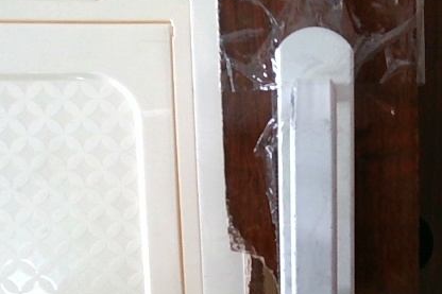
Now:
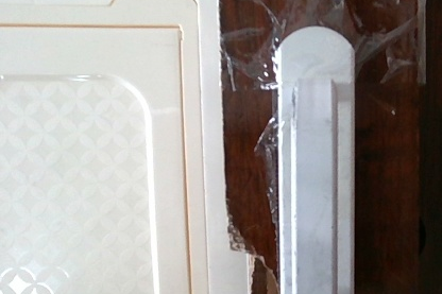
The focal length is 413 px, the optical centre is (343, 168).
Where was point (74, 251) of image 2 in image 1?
[62, 259]
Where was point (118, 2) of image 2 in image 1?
out of view
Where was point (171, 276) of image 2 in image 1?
[164, 286]
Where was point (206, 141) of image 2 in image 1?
[200, 143]
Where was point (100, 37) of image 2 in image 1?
[87, 34]
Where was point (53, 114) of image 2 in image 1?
[38, 115]
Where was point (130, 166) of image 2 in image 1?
[119, 169]
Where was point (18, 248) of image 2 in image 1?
[2, 257]
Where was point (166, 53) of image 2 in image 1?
[156, 50]
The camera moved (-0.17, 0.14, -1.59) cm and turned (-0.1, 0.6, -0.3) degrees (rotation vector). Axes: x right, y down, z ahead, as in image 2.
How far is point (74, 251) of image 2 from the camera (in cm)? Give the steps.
Same point in image 1: (62, 259)
Lens distortion: small
With the camera's turn undone = (62, 259) rotated by (0.1, -0.6, 0.3) degrees = (55, 257)
Shift in x = 55 - 74 = -19 px
Pixels from centre = 55 - 343 = -288 px
Depth = (focal length × move right - pixels from centre × move ahead) / shift = (413 × (-0.17) - (-288) × (-1.59)) / (-19) = (-70.21 - 457.92) / (-19) = -528.13 / (-19) = 27.8 cm
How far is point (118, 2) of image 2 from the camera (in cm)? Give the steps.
Same point in image 1: out of view, so can't triangulate
Depth by eye ≈ 25.8 cm
